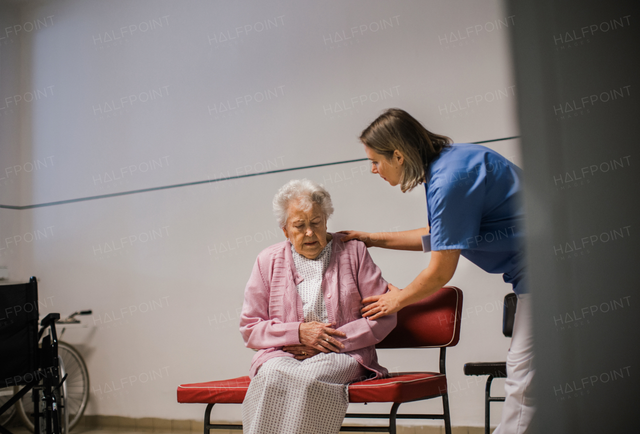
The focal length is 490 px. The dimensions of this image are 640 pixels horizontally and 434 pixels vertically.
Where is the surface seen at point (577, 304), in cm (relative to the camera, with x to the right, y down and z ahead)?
(12, 4, 22)

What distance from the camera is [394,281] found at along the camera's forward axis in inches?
124

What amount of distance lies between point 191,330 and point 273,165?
1.37 meters

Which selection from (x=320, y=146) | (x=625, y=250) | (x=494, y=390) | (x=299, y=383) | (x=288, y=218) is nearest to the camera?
(x=625, y=250)

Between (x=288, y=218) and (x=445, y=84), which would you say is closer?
(x=288, y=218)

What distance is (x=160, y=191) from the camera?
3.87 m

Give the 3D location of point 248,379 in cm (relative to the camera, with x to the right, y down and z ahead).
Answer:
(-30, 69, 208)

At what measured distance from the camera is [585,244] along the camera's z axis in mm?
220

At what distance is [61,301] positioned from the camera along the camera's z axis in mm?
4094

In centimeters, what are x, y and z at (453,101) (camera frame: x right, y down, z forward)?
(84, -73, 310)

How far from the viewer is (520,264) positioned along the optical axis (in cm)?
156

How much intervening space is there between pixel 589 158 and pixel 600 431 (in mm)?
124

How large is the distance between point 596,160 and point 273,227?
328 centimetres

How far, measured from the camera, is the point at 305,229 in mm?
2053

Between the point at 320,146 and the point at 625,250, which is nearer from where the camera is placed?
the point at 625,250

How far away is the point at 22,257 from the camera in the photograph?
4297mm

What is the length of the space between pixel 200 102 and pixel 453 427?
291 cm

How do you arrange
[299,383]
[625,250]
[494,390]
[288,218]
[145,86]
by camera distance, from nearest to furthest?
[625,250] → [299,383] → [288,218] → [494,390] → [145,86]

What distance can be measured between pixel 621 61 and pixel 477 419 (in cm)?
304

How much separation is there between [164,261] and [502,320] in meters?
2.46

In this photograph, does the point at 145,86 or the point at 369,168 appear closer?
the point at 369,168

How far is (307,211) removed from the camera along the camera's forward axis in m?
2.04

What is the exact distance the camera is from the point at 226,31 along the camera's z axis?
3.81 metres
